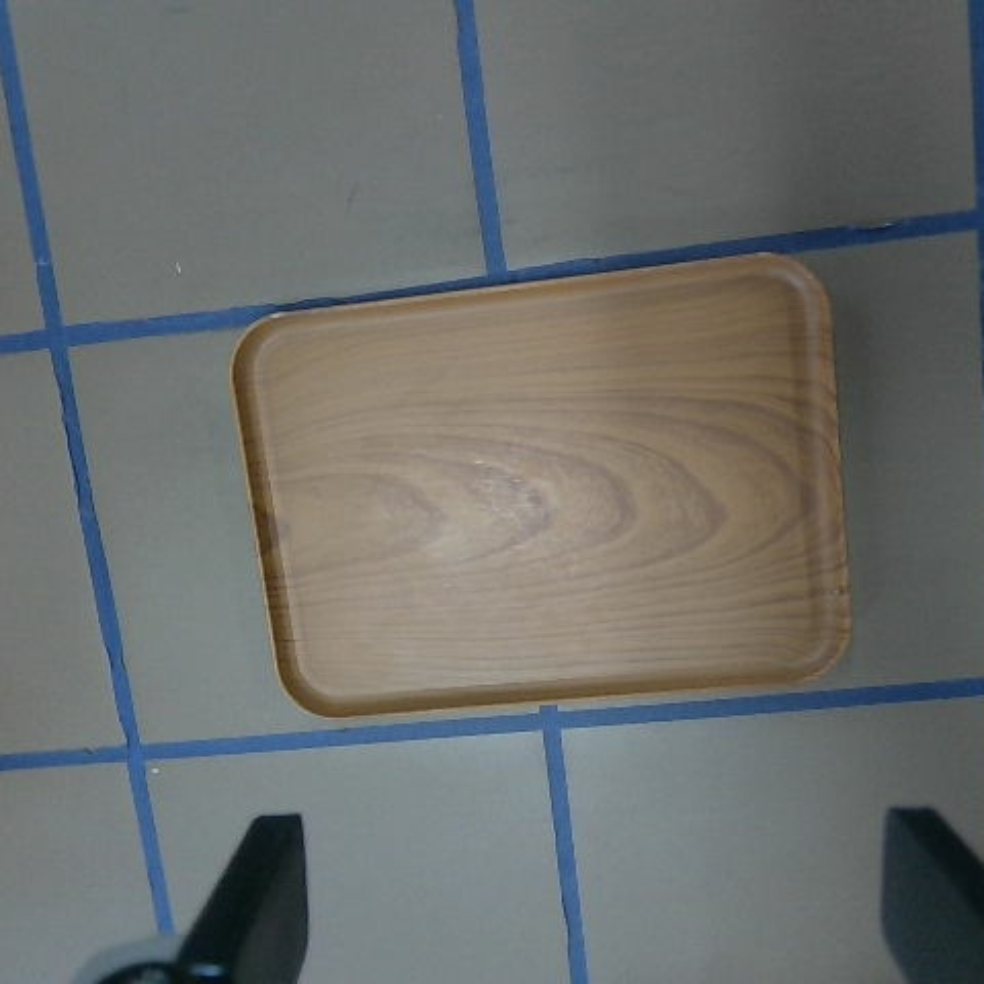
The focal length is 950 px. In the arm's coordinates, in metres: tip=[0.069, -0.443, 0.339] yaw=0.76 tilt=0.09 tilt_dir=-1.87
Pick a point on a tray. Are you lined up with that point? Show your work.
Tray: at (546, 490)
Where the gripper would land: (587, 507)
Offset right in the picture ≈ -0.021 m
Offset up in the picture ≈ 0.008 m
Picture right, in the arm's axes = (cos(yaw), sin(yaw)) = (cos(0.76), sin(0.76)) = (0.725, 0.689)
Picture up, in the arm's axes = (-sin(yaw), cos(yaw)) = (-0.689, 0.725)
Move = offset right × picture right + offset up × picture up = -0.021 × (0.725, 0.689) + 0.008 × (-0.689, 0.725) = (-0.021, -0.009) m
Goal = tip + move = (0.069, -0.443) + (-0.021, -0.009) = (0.048, -0.452) m
Length of the move = √((-0.021)² + (-0.009)²) = 0.023 m
Lined up (within 0.02 m)? 0.023 ≥ 0.02, so no
